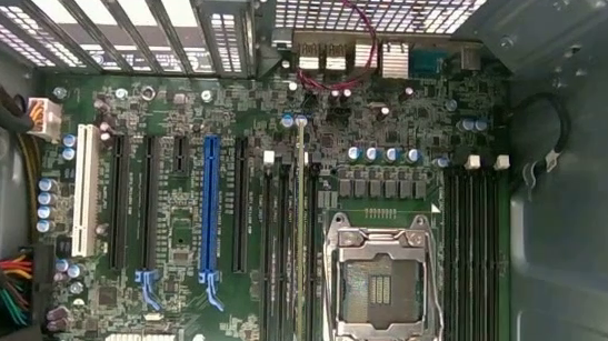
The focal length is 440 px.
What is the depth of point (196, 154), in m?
0.299
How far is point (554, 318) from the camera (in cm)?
25.8
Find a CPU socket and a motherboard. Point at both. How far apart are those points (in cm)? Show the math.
CPU socket: at (382, 310), depth: about 29.4 cm
Motherboard: at (231, 219), depth: about 29.7 cm
Gap in the image plane: about 11.9 cm
Depth gap = 29.7 - 29.4 = 0.3 cm
Distance = sqrt(gap in the image plane^2 + depth gap^2) = sqrt(11.9^2 + 0.3^2) = 11.9 cm
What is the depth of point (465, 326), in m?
0.294
